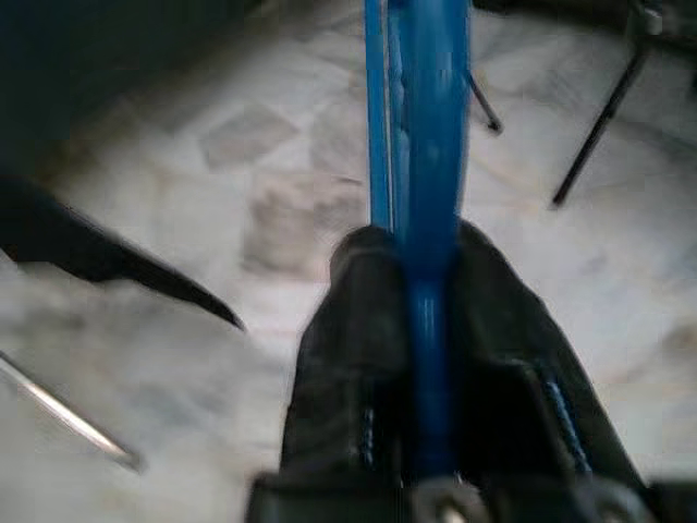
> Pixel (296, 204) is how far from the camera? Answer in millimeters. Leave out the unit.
1214
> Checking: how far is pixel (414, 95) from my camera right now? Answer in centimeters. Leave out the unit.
6.2
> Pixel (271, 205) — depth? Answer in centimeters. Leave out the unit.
123.7
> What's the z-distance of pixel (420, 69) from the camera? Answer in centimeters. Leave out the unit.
6.2
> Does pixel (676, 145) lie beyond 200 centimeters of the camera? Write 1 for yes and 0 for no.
0
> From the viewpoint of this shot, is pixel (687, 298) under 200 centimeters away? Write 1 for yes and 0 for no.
1
